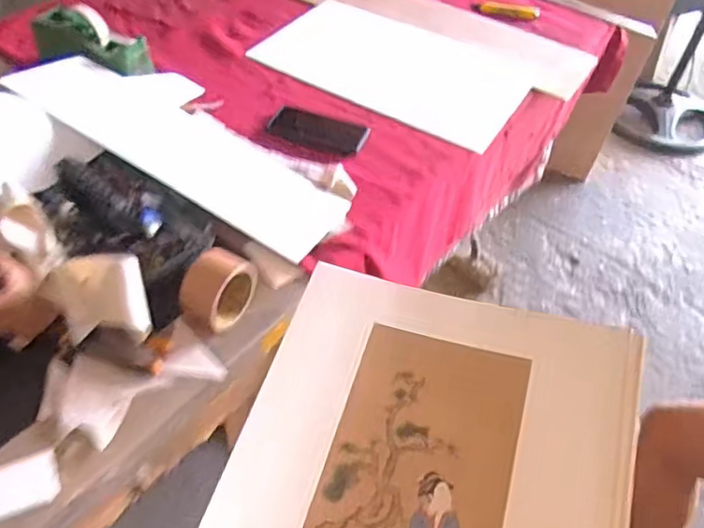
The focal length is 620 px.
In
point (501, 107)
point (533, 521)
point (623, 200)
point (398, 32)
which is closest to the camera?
point (533, 521)

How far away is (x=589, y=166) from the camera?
2.373 meters

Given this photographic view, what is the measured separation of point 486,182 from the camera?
1.251 m

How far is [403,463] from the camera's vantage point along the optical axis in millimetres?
528

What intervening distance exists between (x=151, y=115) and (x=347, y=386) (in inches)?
24.37

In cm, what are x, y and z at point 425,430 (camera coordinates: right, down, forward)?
(6.5, 14.6, 54.4)

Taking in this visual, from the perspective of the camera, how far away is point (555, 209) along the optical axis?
2.274 m

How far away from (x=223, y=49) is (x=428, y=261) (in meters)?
0.572

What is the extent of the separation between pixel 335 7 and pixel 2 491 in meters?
1.102

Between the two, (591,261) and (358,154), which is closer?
(358,154)

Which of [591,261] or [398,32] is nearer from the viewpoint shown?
[398,32]

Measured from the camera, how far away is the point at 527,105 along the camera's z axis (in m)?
1.229

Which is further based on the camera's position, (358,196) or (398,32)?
(398,32)

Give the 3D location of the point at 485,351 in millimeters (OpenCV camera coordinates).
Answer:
(126, 83, 584)

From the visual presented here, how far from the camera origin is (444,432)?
1.778 ft

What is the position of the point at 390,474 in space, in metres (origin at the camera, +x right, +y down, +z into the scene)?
(0.033, 0.179, 0.524)

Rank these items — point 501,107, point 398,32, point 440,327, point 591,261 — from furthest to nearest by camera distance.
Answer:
1. point 591,261
2. point 398,32
3. point 501,107
4. point 440,327

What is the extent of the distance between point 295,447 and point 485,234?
5.572ft

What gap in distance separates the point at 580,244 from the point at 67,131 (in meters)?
1.779

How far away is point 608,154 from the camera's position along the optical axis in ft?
8.415

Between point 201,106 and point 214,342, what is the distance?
461 millimetres

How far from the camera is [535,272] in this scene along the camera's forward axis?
2054mm

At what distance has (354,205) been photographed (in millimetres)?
946
